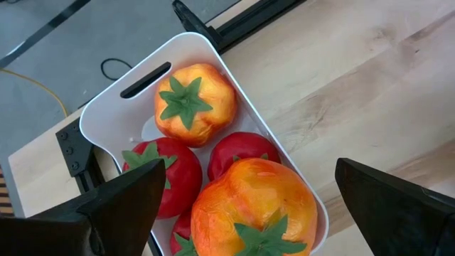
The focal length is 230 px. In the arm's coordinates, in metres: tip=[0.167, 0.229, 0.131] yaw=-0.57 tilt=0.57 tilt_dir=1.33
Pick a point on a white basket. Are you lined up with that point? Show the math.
White basket: pixel (117, 120)
Going straight down, the gripper lands at: (257, 171)
Error right in the image ≈ -0.144 m
Error up in the image ≈ 0.052 m
Image right, in the arm's axes = (cos(yaw), sin(yaw)) = (cos(-0.57), sin(-0.57)) = (0.842, -0.540)
Image up, in the arm's axes = (-sin(yaw), cos(yaw)) = (0.540, 0.842)
Move = error right · image right + error up · image up = -0.144 · (0.842, -0.540) + 0.052 · (0.540, 0.842) = (-0.093, 0.122) m
Goal = tip + move = (0.167, 0.229) + (-0.093, 0.122) = (0.074, 0.351) m
Length of the move = √((-0.093)² + 0.122²) = 0.153 m
Lined up (within 0.02 m)? 0.153 ≥ 0.02, so no
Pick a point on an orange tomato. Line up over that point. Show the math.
Orange tomato: pixel (259, 190)
Going straight down, the gripper lands at: (257, 171)
Error right in the image ≈ 0.002 m
Error up in the image ≈ -0.011 m
Image right, in the arm's axes = (cos(yaw), sin(yaw)) = (cos(-0.57), sin(-0.57)) = (0.842, -0.540)
Image up, in the arm's axes = (-sin(yaw), cos(yaw)) = (0.540, 0.842)
Move = error right · image right + error up · image up = 0.002 · (0.842, -0.540) + (-0.011) · (0.540, 0.842) = (-0.004, -0.010) m
Goal = tip + move = (0.167, 0.229) + (-0.004, -0.010) = (0.163, 0.219) m
Length of the move = √((-0.004)² + (-0.010)²) = 0.011 m
Lined up before moving (within 0.02 m)? 0.011 < 0.02, so yes
